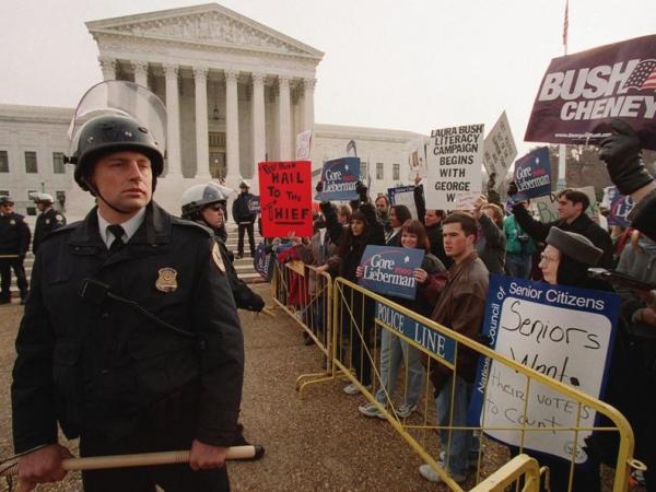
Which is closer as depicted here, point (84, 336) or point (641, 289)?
point (84, 336)

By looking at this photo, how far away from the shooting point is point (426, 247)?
3687mm

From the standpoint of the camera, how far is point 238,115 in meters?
39.4

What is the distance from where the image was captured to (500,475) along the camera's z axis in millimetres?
1236

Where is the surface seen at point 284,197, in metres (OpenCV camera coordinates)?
(-0.62, -0.71, 5.65)

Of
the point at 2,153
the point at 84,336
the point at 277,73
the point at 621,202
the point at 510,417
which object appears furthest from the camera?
the point at 2,153

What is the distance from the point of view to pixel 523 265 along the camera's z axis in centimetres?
693

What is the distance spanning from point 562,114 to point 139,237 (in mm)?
2852

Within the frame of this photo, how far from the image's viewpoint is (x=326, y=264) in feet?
16.8

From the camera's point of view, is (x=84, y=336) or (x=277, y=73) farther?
(x=277, y=73)

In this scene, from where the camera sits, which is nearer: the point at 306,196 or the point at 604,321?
the point at 604,321

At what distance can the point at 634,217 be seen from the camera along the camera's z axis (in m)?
1.31

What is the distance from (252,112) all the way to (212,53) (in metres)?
6.31

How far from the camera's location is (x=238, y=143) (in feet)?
125

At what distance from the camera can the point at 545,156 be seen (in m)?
5.64

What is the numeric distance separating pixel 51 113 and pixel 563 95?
53594 mm

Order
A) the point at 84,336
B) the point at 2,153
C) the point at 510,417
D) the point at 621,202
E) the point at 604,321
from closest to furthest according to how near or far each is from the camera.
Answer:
the point at 84,336, the point at 604,321, the point at 510,417, the point at 621,202, the point at 2,153

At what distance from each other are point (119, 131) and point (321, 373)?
3.51 meters

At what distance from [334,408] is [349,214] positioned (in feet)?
10.9

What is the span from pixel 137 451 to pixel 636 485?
3.32 meters

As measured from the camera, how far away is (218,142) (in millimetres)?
39409

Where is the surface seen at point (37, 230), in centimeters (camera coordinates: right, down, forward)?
(-624, -34, 861)

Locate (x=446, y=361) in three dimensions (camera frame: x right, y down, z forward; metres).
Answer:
(0.80, 0.77, 2.53)
